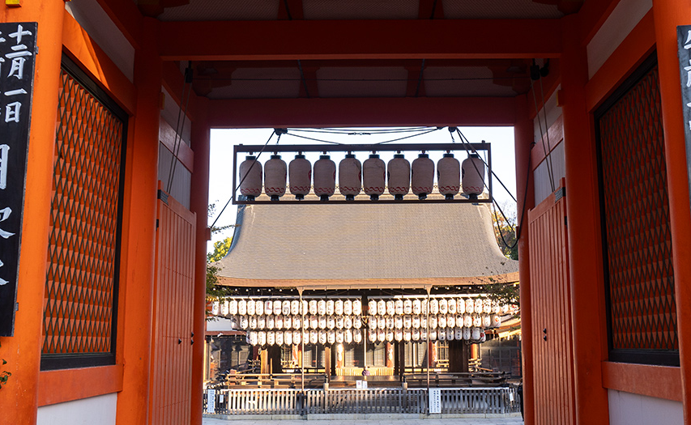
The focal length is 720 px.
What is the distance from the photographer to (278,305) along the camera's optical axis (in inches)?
763

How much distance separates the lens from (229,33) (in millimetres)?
6889

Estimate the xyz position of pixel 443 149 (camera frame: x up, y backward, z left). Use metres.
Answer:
(0.78, -8.84, -1.21)

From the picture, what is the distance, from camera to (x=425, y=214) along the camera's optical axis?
2318 cm

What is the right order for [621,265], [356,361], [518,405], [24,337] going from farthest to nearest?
[356,361], [518,405], [621,265], [24,337]

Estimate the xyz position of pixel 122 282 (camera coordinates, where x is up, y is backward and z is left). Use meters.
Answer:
(-0.60, -6.31, 1.92)

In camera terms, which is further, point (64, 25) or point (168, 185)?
point (168, 185)

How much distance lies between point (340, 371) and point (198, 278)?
529 inches

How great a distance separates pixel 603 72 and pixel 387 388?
13.3 metres

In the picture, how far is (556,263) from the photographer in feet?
22.7

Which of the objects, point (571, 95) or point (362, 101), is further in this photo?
point (362, 101)

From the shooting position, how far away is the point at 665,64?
14.2 ft

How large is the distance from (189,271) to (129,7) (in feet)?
10.2

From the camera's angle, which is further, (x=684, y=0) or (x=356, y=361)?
(x=356, y=361)

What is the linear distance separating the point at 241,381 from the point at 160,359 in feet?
43.5

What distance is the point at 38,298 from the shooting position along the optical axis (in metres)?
4.30

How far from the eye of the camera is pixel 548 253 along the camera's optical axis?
23.7ft

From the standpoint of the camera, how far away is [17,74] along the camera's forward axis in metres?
4.28

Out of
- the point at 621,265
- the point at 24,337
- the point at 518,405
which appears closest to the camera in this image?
the point at 24,337

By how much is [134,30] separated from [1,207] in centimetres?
277

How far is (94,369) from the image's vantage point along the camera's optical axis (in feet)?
18.1

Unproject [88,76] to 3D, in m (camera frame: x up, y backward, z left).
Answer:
(1.03, -5.46, 1.93)

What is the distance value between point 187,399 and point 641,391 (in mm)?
4884
